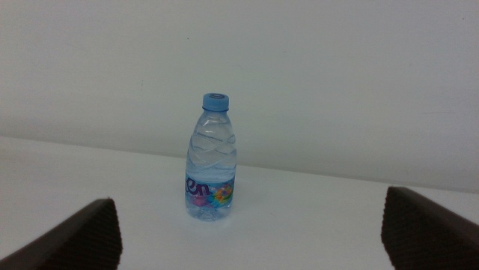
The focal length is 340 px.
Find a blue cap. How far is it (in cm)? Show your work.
Location: (215, 100)
Edges: (203, 102), (228, 102)
Span in the image = 228 - 203 = 25 px
Actual span ≈ 3.0 cm
Distance = focal length × actual span / span in the image = 340 × 3.0 / 25 = 40.8 cm
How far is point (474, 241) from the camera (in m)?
0.087
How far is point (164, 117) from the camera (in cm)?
64.7
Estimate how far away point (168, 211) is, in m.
0.459
